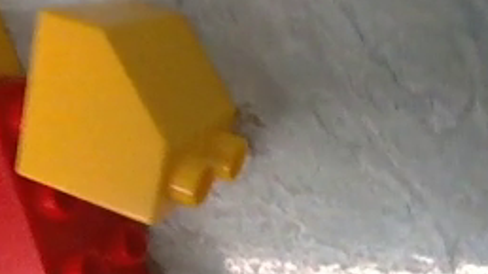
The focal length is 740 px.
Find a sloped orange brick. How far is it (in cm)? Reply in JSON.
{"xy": [118, 110], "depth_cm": 12.5}
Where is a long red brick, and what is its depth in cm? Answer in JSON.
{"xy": [61, 261], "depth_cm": 14.1}
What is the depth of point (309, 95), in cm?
14.6
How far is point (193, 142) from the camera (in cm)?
13.3
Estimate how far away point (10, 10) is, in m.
0.167
